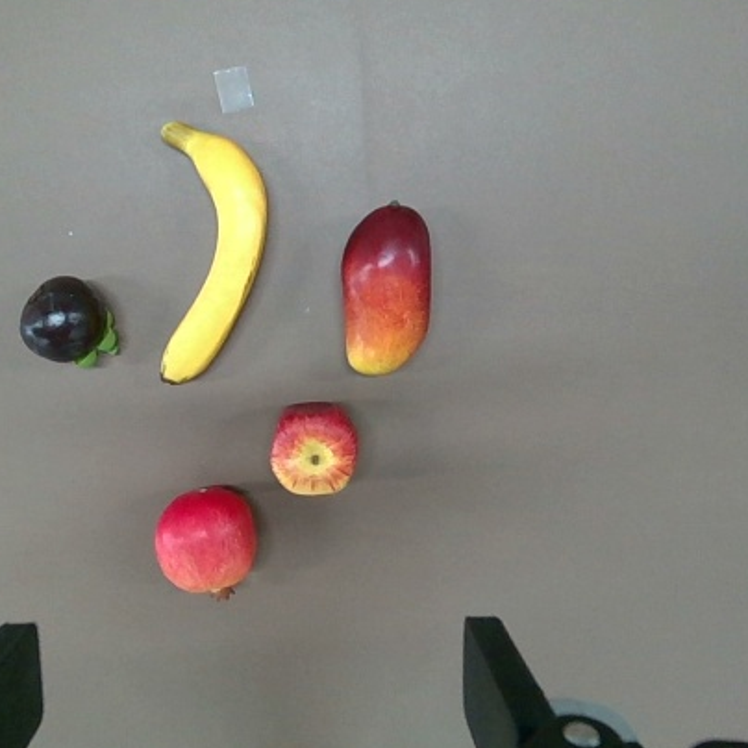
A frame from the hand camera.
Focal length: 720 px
Is it a move to the right to line the TCP up with the red apple at (x=315, y=445)? Answer: yes
Give the lateral move that would center the gripper on the banana. Give it in cm. Answer: 4.0 left
distance from fingertips to the uniformly red fruit at (x=208, y=541), in cm? Answer: 37.1
